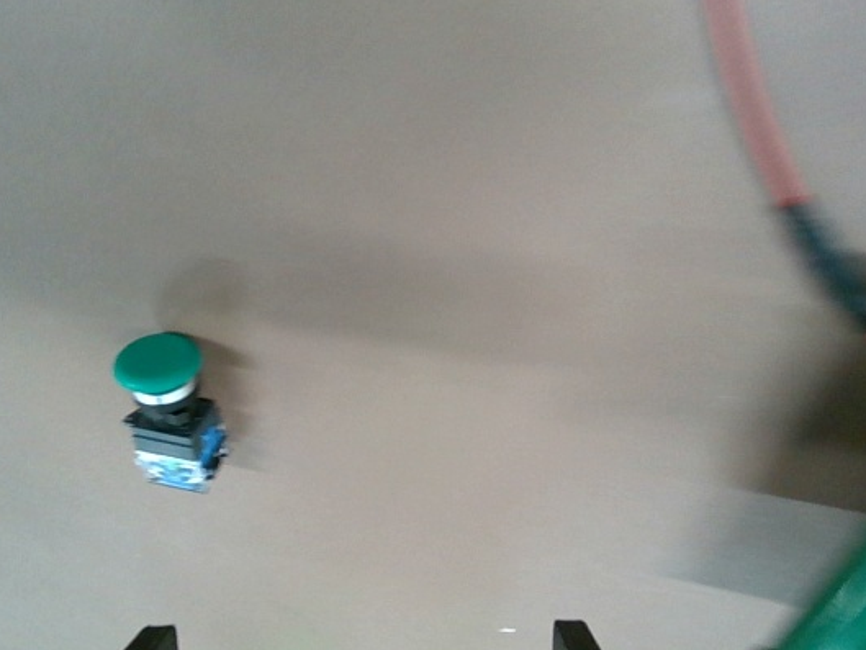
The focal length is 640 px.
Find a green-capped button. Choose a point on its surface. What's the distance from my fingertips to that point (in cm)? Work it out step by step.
Where the fingertips would meet: at (369, 636), depth ≈ 16.4 cm
Green-capped button: at (159, 364), depth ≈ 28.5 cm
Ahead = object depth - fingertip depth = 28.5 - 16.4 = 12.1 cm
Right of the fingertips ≈ -10.2 cm
Down from the fingertips ≈ -7.7 cm
Straight-line distance = √(ahead² + right² + down²) = √(12.1² + (-10.2)² + (-7.7)²) = 17.6 cm
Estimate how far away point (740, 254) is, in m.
0.221
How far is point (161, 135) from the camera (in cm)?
23.8
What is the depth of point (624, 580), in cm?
33.9
